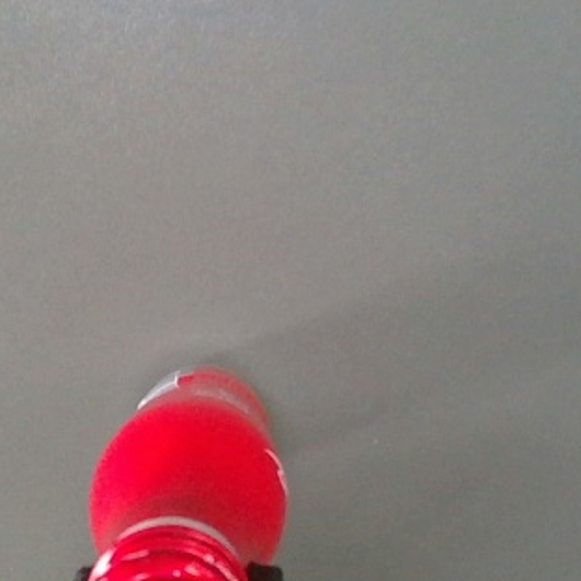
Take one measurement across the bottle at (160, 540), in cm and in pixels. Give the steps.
Actual size ≈ 4.4 cm
Edge pixels: (93, 533), (274, 554)
Apparent size = √((274 − 93)² + (554 − 533)²) = 182 px
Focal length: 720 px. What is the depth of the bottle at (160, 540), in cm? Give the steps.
Depth = focal length × actual size ÷ apparent size = 720 × 4.4 ÷ 182 = 17.4 cm
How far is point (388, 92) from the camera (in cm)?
29.2
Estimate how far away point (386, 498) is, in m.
0.325
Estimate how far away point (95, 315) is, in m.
0.306
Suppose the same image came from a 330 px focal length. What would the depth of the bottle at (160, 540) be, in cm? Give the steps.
Depth = focal length × actual size ÷ apparent size = 330 × 4.4 ÷ 182 = 8.0 cm
